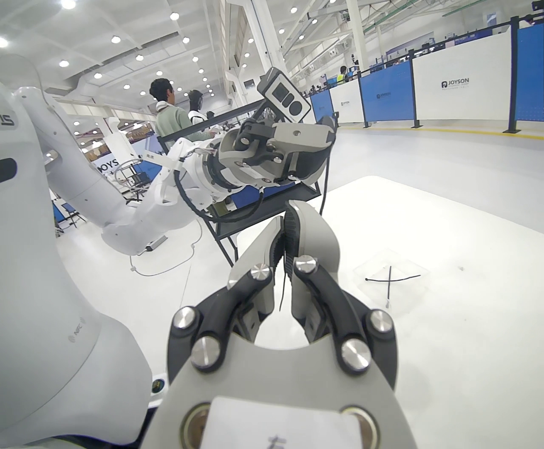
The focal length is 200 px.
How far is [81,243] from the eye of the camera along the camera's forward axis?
12.565ft

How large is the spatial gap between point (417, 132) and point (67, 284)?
152.70 inches

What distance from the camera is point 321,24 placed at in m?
4.90

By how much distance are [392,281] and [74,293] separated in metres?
0.55

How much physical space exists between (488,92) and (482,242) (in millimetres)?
2941

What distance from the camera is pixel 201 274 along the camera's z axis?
193.5 cm

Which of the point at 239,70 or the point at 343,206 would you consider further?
the point at 239,70

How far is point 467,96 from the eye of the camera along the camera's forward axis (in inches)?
90.95

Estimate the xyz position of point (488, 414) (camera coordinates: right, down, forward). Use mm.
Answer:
(229, 218, 195)

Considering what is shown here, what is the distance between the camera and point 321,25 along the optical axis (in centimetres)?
492.4

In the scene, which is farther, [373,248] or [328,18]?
[328,18]

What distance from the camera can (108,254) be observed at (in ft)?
10.04

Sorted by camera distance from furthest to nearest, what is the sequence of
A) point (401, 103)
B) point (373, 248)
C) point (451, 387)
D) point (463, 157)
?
point (401, 103) → point (463, 157) → point (373, 248) → point (451, 387)

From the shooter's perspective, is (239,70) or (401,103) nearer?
(401,103)

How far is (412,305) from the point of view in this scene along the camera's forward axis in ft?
1.10

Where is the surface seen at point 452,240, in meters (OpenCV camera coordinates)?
(0.360, 0.048, 0.418)

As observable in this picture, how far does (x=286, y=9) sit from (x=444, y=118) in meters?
4.35

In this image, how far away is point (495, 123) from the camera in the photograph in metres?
2.28

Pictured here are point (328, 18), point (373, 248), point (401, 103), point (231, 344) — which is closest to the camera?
point (231, 344)

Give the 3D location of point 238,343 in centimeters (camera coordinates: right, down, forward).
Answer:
(-1.3, 4.0, 6.3)

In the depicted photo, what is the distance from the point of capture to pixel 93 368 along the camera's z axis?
278 mm

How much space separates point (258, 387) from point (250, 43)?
682.4 cm

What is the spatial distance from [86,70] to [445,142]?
7.32m
